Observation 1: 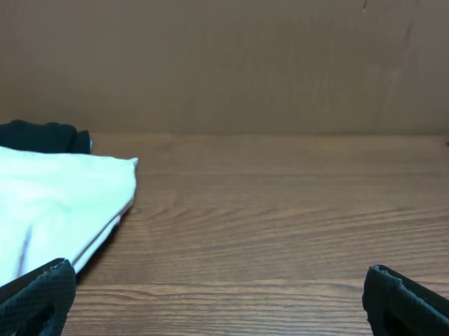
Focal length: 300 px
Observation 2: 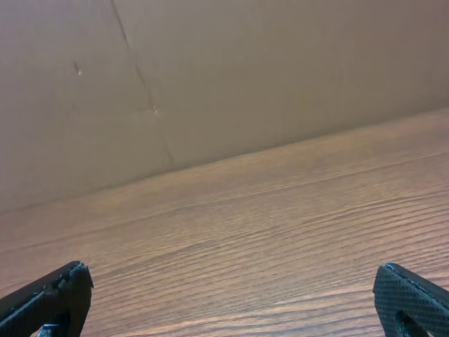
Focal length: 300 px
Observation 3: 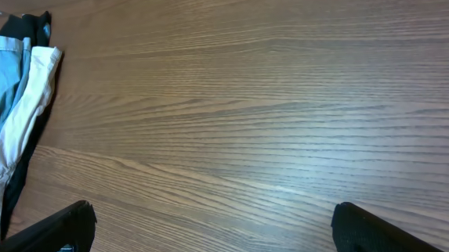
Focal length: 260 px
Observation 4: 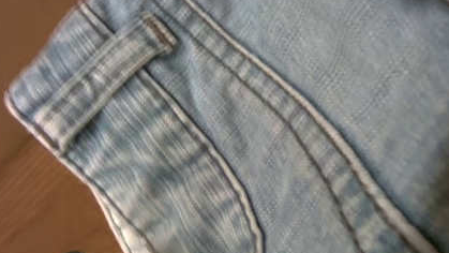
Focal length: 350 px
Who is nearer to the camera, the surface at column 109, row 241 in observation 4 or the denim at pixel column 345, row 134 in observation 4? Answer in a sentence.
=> The denim at pixel column 345, row 134 in observation 4 is in front.
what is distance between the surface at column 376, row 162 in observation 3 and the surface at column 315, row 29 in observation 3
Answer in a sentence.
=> I'd say 205 mm.
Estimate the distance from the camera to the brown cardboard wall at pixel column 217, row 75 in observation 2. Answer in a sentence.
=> It's 567 mm away.
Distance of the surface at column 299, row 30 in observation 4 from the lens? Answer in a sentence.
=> That's 98 mm.
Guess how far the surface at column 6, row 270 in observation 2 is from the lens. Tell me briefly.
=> Maybe 469 mm.
